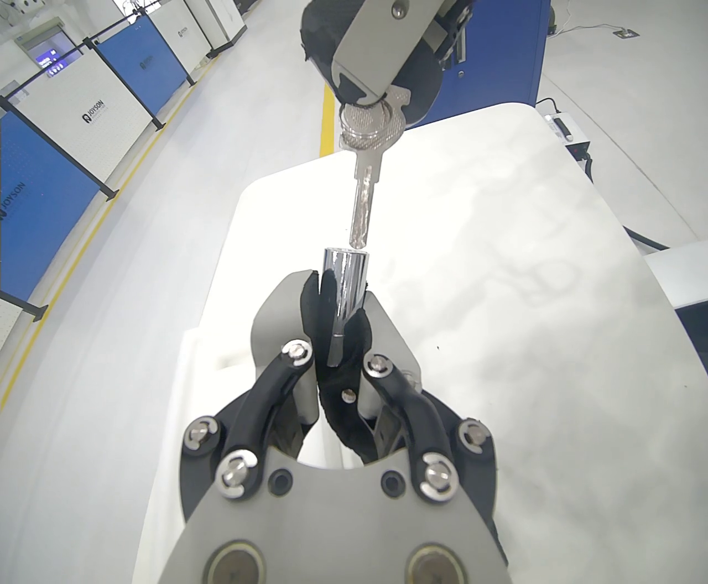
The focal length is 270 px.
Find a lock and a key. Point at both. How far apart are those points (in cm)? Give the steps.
Lock: at (345, 271), depth ≈ 10.6 cm
Key: at (365, 182), depth ≈ 10.6 cm
Offset across the image ≈ 3.7 cm
Depth offset = 10.6 − 10.6 = 0.0 cm
Straight-line distance = √(offset across the image² + depth offset²) = √(3.7² + 0.0²) = 3.7 cm
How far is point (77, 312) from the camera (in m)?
1.844
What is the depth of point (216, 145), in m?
2.426
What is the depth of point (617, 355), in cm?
23.2
